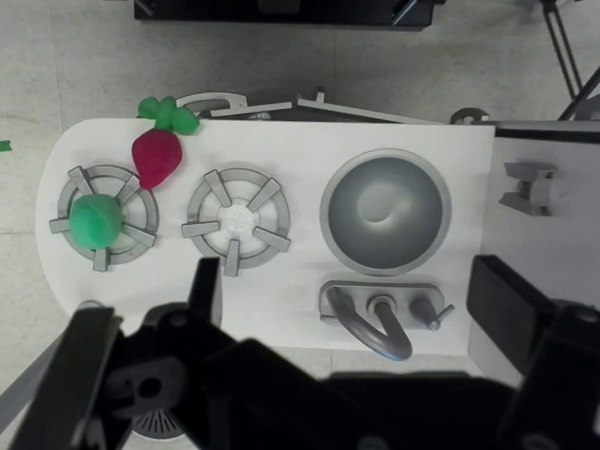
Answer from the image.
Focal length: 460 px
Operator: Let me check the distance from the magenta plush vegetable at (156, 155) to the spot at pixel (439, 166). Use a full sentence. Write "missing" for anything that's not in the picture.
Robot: The actual distance between the magenta plush vegetable at (156, 155) and the spot at pixel (439, 166) is close to 345 mm.
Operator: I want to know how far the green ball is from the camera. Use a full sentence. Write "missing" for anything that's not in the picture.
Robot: The camera's distance to the green ball comes out to 515 mm.
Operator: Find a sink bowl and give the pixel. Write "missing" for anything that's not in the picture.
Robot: (323, 213)
